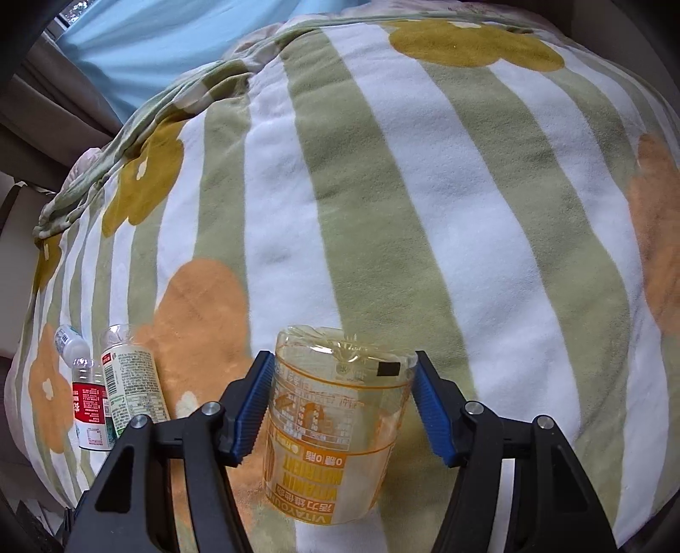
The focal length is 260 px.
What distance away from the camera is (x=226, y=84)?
0.294 metres

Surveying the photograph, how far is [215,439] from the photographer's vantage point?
0.062 m

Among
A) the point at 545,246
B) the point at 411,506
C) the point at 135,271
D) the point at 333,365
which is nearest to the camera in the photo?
the point at 333,365

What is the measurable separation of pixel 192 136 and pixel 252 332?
12.50 inches

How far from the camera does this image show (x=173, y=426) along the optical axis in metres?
0.066

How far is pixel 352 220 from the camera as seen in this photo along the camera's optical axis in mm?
195

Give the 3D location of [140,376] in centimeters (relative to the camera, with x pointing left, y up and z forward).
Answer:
(18.4, -7.8, 17.8)

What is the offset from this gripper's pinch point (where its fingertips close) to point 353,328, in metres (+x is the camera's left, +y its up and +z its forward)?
(-0.007, 0.012, 0.043)

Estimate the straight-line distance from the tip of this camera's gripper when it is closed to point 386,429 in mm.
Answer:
50

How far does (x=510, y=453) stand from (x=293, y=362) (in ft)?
0.266

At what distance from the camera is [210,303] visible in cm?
21.5

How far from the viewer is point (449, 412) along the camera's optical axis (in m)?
0.073

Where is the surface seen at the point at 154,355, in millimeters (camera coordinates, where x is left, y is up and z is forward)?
(199, -70, 221)

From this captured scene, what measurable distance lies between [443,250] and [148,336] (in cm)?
30.3

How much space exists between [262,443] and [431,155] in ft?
0.855

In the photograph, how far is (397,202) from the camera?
18.9 centimetres

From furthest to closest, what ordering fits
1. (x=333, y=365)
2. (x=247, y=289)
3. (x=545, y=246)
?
(x=247, y=289) > (x=545, y=246) > (x=333, y=365)

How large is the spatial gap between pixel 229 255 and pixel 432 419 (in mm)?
210

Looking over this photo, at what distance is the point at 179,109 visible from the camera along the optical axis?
1.002 feet

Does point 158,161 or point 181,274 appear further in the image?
point 158,161

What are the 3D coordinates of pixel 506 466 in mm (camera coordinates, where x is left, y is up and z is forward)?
(-105, -111, 112)

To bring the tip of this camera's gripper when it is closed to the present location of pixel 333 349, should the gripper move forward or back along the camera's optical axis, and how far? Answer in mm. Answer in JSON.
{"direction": "back", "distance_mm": 46}

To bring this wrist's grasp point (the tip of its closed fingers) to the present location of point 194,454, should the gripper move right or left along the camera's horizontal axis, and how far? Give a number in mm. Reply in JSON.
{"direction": "left", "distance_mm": 40}

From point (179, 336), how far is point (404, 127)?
0.286 m

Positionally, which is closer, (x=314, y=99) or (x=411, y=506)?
(x=411, y=506)

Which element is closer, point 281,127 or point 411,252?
point 411,252

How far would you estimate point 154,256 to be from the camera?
0.261 meters
